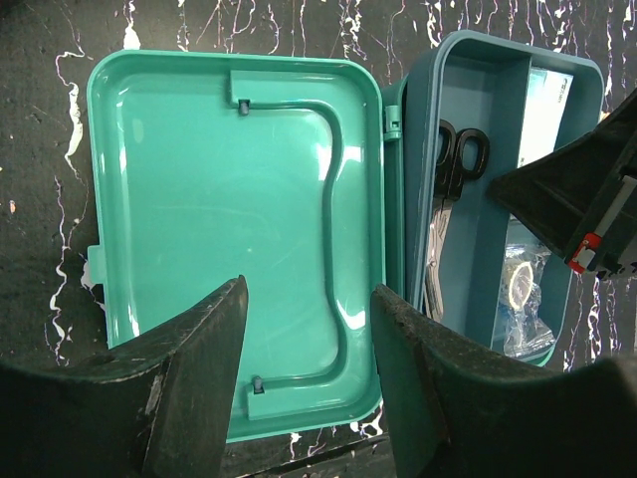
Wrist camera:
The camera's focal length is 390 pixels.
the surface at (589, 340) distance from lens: 556 mm
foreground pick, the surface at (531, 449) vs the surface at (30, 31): the surface at (531, 449)
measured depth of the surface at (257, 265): 242 mm
